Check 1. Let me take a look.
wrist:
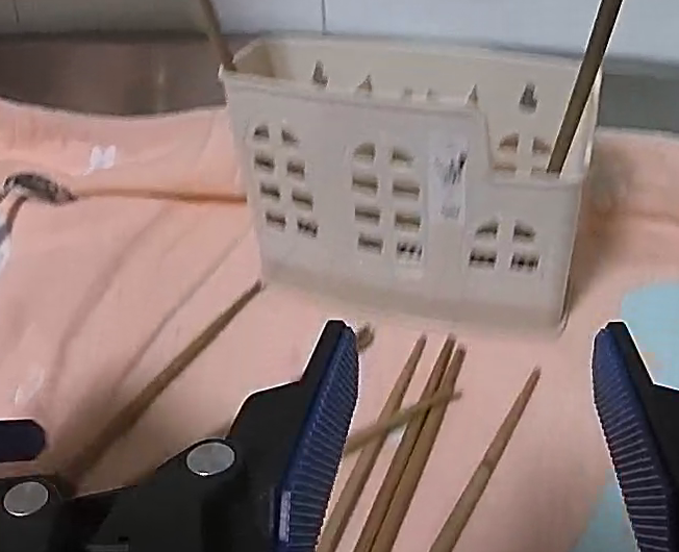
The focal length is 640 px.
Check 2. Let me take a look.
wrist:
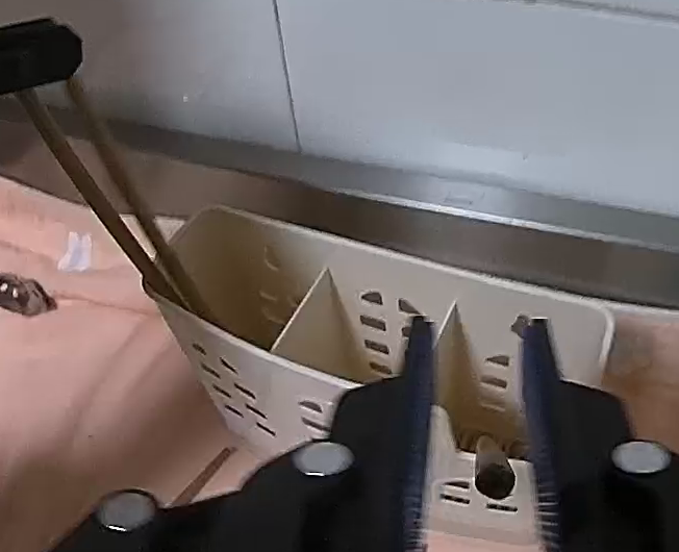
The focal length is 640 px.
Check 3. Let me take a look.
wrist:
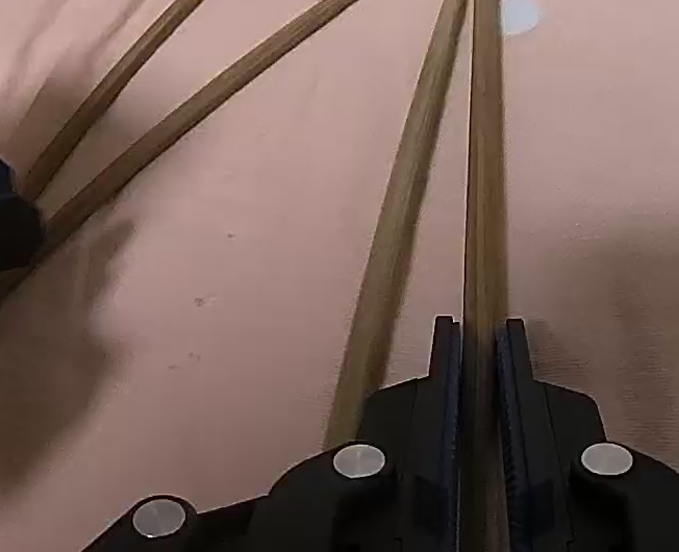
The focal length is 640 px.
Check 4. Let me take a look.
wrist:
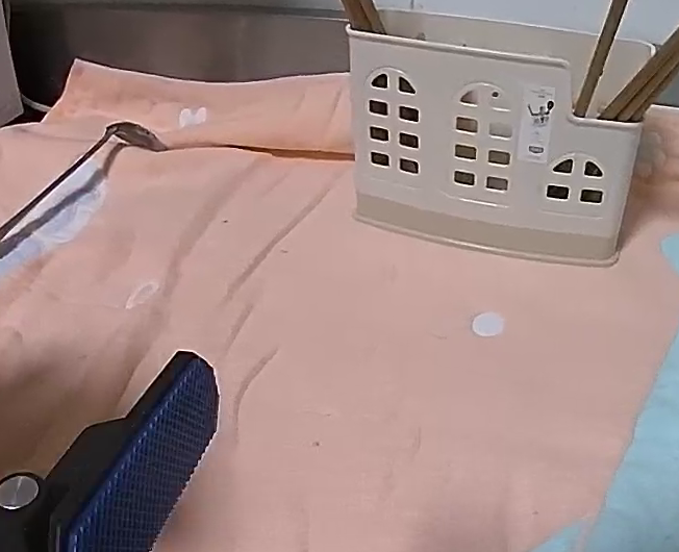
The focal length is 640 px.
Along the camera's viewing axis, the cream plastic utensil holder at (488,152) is 15.3 in out.
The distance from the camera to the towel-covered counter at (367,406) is 13.0 in.
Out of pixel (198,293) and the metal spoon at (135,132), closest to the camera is pixel (198,293).
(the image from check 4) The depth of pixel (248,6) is 21.4 in.
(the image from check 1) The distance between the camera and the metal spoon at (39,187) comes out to 18.5 in.
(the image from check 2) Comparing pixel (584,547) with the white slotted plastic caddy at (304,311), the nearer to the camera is pixel (584,547).
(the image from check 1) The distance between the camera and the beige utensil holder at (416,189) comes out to 12.3 in.
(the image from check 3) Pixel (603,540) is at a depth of 2.8 in.
